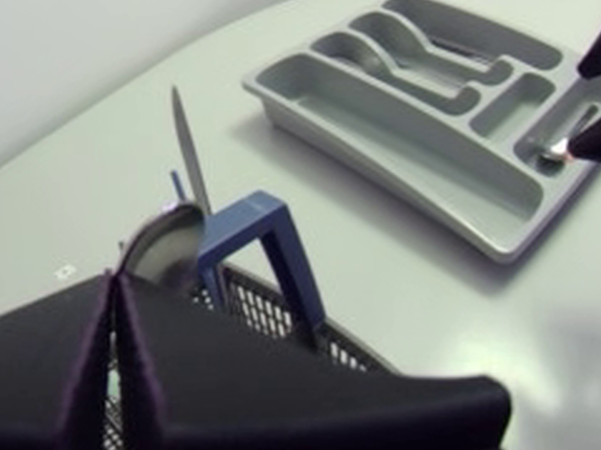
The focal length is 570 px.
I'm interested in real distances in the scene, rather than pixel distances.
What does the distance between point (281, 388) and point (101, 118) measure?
2.424 ft

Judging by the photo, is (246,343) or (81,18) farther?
(81,18)

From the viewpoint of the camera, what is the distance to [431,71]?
65.5 centimetres

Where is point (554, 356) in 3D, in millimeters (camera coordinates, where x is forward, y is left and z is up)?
(377, -190, -97)

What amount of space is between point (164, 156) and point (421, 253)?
323 millimetres

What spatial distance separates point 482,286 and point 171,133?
41.0 centimetres

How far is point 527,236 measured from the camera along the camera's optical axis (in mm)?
419

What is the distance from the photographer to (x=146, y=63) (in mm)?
825

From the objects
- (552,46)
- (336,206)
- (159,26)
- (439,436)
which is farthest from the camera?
(159,26)

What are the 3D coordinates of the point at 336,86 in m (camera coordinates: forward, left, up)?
(0.618, -0.044, 0.150)

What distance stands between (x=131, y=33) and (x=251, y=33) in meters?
0.18

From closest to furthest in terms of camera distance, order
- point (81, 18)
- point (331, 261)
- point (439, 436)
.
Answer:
point (439, 436) < point (331, 261) < point (81, 18)

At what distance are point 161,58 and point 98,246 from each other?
1.377ft

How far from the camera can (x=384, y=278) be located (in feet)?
1.50

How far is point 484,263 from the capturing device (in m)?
0.45

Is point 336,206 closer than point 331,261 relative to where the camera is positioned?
No

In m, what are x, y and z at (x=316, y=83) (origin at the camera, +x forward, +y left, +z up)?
(0.646, -0.022, 0.161)

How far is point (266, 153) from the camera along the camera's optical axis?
604 mm

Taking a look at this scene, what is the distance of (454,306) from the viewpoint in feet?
1.40

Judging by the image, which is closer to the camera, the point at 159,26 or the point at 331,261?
the point at 331,261

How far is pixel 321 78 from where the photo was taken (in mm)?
630

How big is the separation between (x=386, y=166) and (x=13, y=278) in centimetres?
37.6

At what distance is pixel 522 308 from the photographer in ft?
1.35
